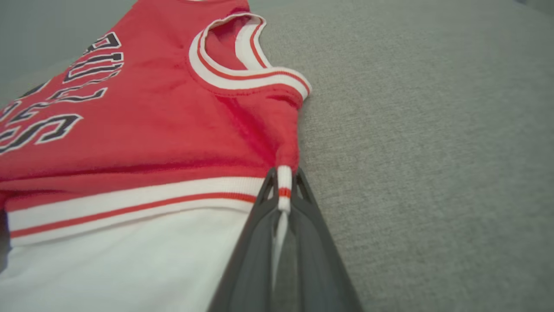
Prompt: For this image, determine the depth of the spot at pixel (468, 239). (in cm)
Response: Seen from the camera, the spot at pixel (468, 239) lies at a depth of 8.9 centimeters.

Prompt: Give me the depth of the spot at pixel (146, 50). (in cm)
Response: The scene depth at the spot at pixel (146, 50) is 18.3 centimeters.

Prompt: From the camera, how far is the spot at pixel (191, 132)? (in cm)
Response: From the viewpoint of this photo, the spot at pixel (191, 132) is 12.4 centimeters away.

Prompt: Nearer to camera: the spot at pixel (280, 111), or the spot at pixel (190, 85)?
Response: Depth-wise, of the spot at pixel (280, 111) and the spot at pixel (190, 85), the nearer is the spot at pixel (280, 111).

Prompt: i need the depth for the spot at pixel (54, 130)
(in cm)
Response: Seen from the camera, the spot at pixel (54, 130) lies at a depth of 12.2 centimeters.

Prompt: Estimate the camera's range to the spot at pixel (151, 144). (in cm)
Response: The spot at pixel (151, 144) is at a depth of 11.7 centimeters.

